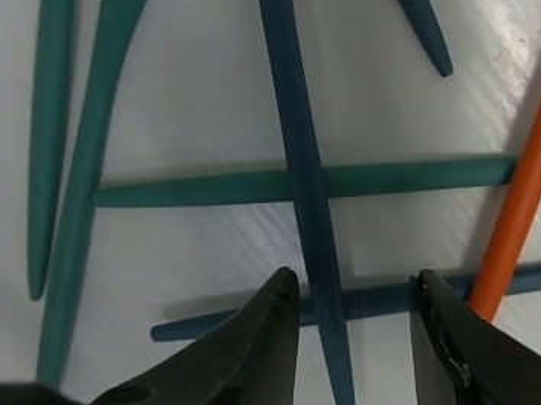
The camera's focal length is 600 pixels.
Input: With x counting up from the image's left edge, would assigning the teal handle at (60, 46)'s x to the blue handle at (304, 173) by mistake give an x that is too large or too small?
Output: Too small.
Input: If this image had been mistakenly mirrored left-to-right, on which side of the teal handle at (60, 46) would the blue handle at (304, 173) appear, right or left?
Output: Left.
